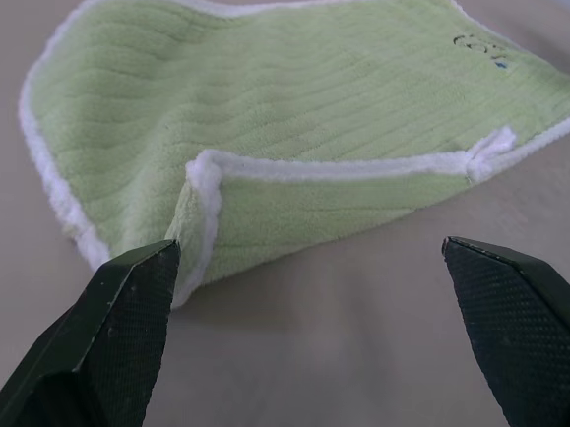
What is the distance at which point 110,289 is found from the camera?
6.6 cm

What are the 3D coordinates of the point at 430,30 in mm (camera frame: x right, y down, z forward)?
(111, -139, 299)

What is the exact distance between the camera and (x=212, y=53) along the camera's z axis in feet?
0.666

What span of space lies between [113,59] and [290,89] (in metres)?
0.086

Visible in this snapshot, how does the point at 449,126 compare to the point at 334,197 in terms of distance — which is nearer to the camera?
the point at 334,197

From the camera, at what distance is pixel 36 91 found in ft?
0.503

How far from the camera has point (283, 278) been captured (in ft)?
0.486

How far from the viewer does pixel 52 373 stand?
53 millimetres

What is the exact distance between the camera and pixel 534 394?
6.8 centimetres

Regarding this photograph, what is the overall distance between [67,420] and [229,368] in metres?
0.072

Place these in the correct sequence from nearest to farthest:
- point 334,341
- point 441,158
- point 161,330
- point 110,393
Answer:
point 110,393
point 161,330
point 334,341
point 441,158

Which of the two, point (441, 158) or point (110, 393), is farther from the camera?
point (441, 158)

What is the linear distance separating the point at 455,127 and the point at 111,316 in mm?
220

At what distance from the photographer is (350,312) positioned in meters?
0.152

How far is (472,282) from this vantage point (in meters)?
0.091

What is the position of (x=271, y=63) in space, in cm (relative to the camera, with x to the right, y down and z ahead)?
(-0.8, -8.2, 21.3)

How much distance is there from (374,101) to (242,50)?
7.9 cm

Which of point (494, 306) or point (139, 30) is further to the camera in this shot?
point (139, 30)

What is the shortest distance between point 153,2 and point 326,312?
16.5 cm

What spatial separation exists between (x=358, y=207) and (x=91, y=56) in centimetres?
12.8

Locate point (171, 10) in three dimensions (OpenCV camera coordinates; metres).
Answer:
(-0.057, -0.102, 0.193)

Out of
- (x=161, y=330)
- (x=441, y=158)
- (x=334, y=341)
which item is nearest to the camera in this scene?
(x=161, y=330)

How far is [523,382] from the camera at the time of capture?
0.071 metres
